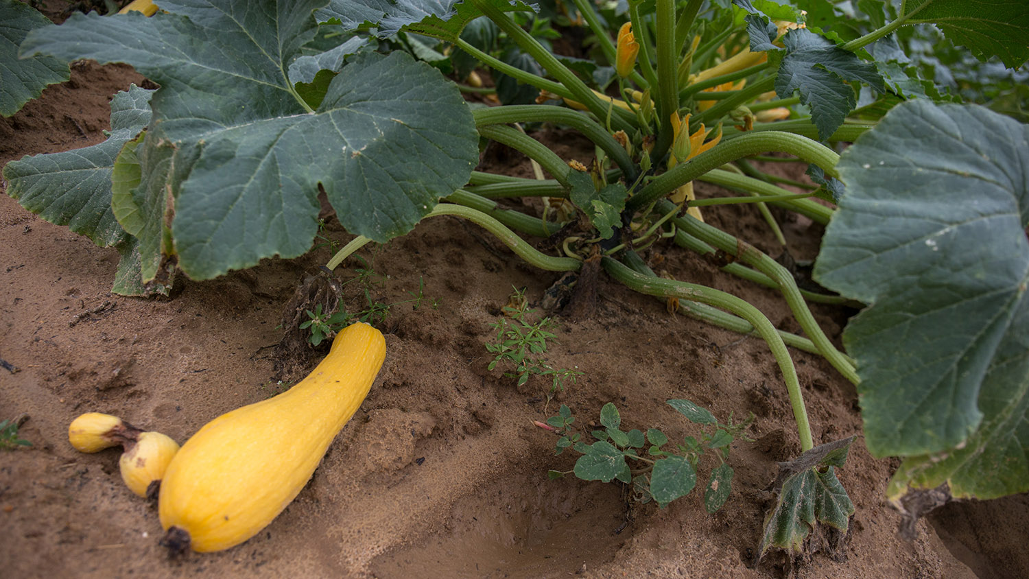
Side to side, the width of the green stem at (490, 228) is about 15 millimetres.
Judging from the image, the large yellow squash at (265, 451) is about 213 millimetres long.
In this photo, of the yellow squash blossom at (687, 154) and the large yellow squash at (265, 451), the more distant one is the yellow squash blossom.
